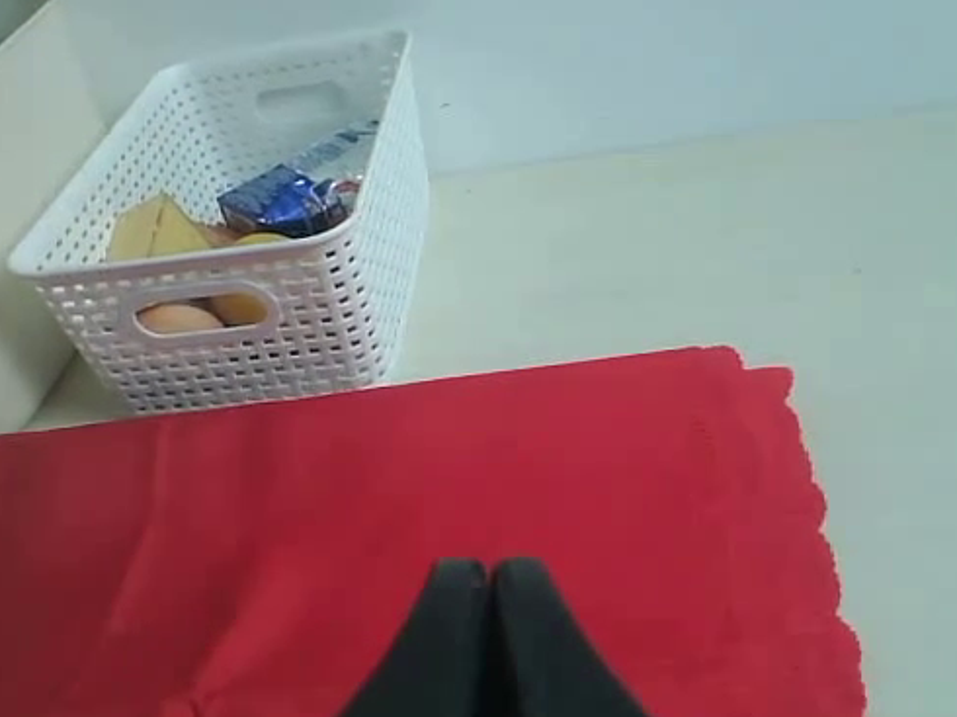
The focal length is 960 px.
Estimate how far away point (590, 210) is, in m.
0.512
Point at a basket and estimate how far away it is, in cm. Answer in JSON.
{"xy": [209, 122], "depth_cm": 55.7}
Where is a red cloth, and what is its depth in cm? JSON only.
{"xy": [120, 616], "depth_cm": 34.2}
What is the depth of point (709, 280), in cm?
44.5
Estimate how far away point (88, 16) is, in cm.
53.2
